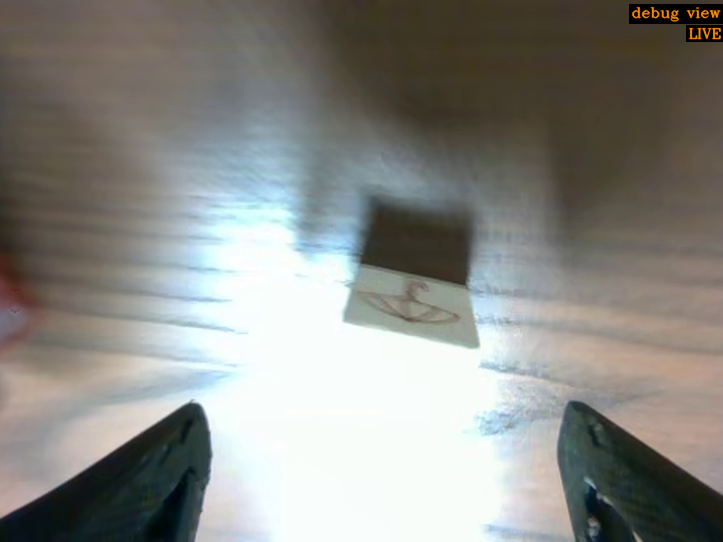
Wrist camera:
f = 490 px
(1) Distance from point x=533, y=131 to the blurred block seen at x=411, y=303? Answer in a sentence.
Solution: From the blurred block seen at x=411, y=303 to point x=533, y=131 it is 5.1 centimeters.
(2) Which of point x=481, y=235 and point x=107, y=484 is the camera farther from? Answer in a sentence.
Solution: Between point x=107, y=484 and point x=481, y=235, the one that lies farther from the camera is point x=481, y=235.
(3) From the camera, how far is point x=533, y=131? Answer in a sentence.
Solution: The range from the camera to point x=533, y=131 is 11.5 centimeters.
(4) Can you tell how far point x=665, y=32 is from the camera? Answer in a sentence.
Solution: Relative to the camera, point x=665, y=32 sits at a depth of 10.4 centimeters.
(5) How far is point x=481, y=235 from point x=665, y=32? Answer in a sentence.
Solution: Taking depth into account, point x=481, y=235 and point x=665, y=32 are 6.0 centimeters apart.
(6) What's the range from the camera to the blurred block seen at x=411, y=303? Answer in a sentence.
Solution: Seen from the camera, the blurred block seen at x=411, y=303 lies at a depth of 12.6 centimeters.
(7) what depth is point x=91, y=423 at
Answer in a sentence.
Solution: Point x=91, y=423 is at a depth of 16.8 centimeters.
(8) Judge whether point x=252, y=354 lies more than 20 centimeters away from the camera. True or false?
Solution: False
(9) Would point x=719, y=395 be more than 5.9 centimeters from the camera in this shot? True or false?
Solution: True
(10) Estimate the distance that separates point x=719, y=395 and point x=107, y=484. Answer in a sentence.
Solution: The 3D distance between point x=719, y=395 and point x=107, y=484 comes to 15.5 centimeters.
